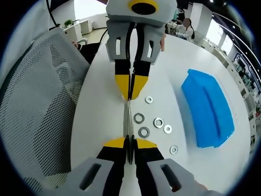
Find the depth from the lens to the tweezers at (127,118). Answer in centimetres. The camera is 14.2 cm from the tweezers at (127,118).
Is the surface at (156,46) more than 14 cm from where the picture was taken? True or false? false
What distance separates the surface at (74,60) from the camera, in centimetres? I'd estimate 16.8 cm.
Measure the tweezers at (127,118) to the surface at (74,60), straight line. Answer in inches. Around 7.6 in, point to point.
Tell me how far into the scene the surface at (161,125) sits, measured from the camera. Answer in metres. Roughly 0.137 m.
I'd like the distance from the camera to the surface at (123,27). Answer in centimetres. 8.3 cm, roughly.
